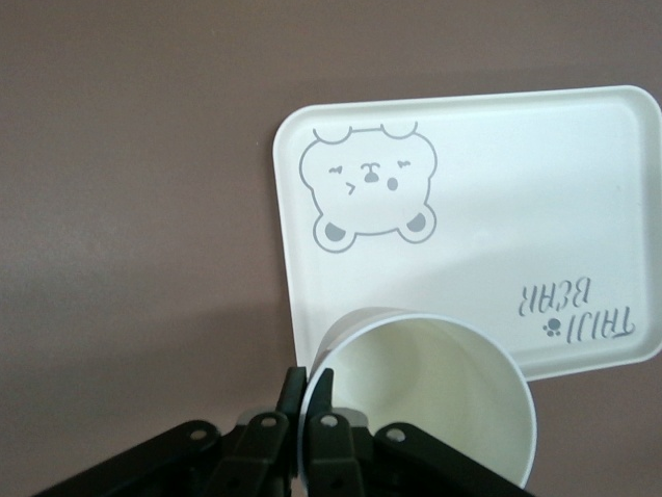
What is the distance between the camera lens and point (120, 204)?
0.277 m

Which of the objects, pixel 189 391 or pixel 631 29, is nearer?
pixel 189 391

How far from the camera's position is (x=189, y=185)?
28.3 cm

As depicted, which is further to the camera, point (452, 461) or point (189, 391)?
point (189, 391)

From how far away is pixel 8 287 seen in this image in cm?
27.0

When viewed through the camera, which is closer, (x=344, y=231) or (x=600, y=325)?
(x=344, y=231)

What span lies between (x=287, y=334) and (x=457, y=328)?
15.7cm

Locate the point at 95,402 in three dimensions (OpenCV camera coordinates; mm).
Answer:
(-166, 109, 281)

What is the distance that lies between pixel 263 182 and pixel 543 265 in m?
0.228

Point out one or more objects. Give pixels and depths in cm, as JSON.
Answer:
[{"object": "white cup", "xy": [434, 389], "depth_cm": 19.7}]

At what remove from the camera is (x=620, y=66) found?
0.323 metres

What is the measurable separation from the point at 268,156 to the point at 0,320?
213 mm

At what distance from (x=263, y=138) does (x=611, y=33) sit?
29.0 cm

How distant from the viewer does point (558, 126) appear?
1.037ft

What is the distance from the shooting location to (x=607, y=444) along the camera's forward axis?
33.6 centimetres

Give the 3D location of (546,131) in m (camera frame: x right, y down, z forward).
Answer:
(0.169, -0.092, 0.315)

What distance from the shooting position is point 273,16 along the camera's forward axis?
28.5 centimetres

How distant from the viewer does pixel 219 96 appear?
0.283 meters
